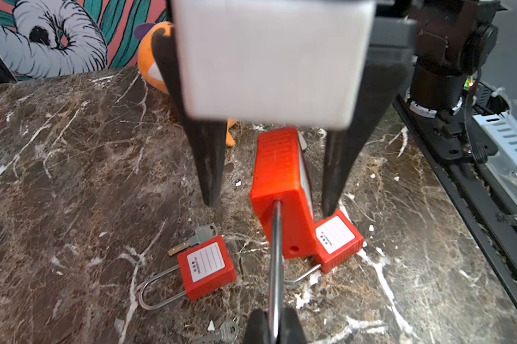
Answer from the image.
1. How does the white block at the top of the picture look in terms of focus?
Blurry and out of focus
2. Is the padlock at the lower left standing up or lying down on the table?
It is lying down on the table with its label facing up.
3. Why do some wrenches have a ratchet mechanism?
It lets you keep turning a fastener without lifting and repositioning the wrench after each stroke.
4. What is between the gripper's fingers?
A red padlock
5. From the wrist cam's point of view, where is the red padlock located at 280,188 relative to the gripper's aim, horizontally and vertically in millimetres? A rough figure will do. Don't use digits.
right four millimetres and up twenty-one millimetres
6. Depth of the red padlock located at 280,188 from the viewer in millimetres? A rough figure will do. Don't use digits.
one hundred nineteen millimetres
